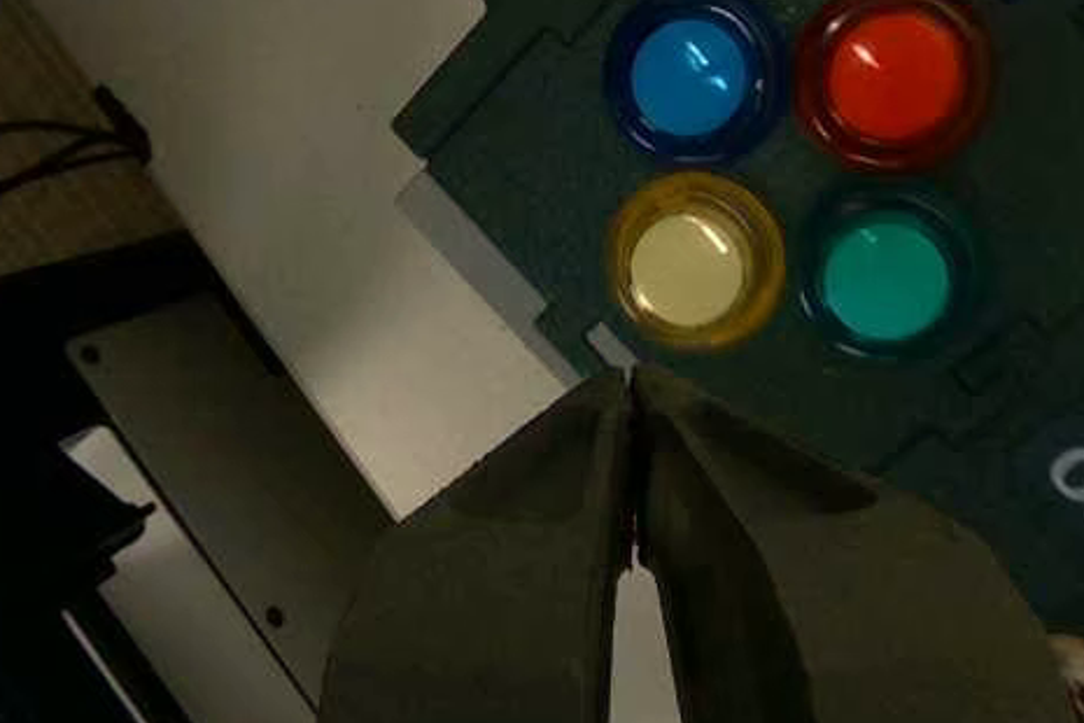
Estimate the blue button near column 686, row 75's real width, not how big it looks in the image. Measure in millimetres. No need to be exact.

19

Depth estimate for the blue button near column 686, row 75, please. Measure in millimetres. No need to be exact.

166

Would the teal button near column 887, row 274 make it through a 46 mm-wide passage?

Yes.

